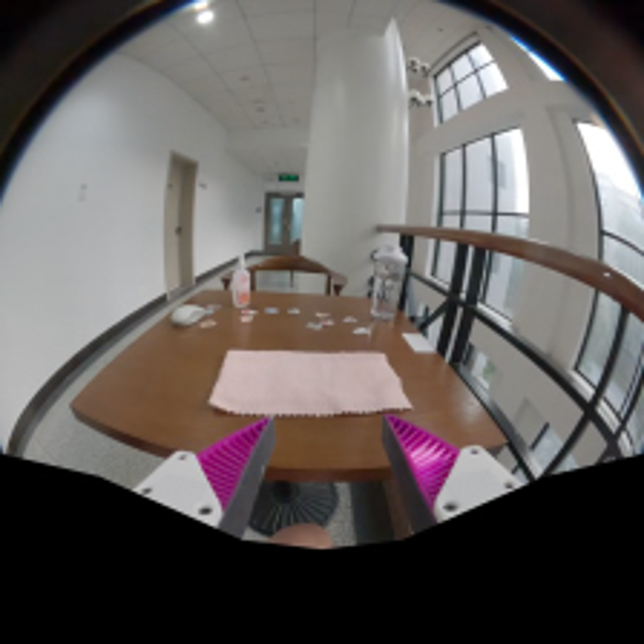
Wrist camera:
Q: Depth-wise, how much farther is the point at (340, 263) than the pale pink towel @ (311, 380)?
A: 5ft
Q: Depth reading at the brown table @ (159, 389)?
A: 1ft
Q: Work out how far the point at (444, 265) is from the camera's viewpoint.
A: 17ft
